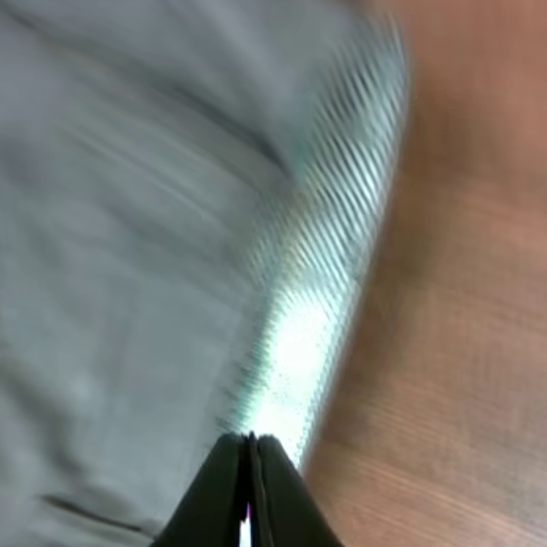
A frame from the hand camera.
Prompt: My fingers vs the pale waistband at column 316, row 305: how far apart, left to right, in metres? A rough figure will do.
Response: right 0.02 metres

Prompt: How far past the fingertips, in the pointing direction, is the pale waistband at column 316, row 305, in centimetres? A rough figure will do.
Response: roughly 8 centimetres

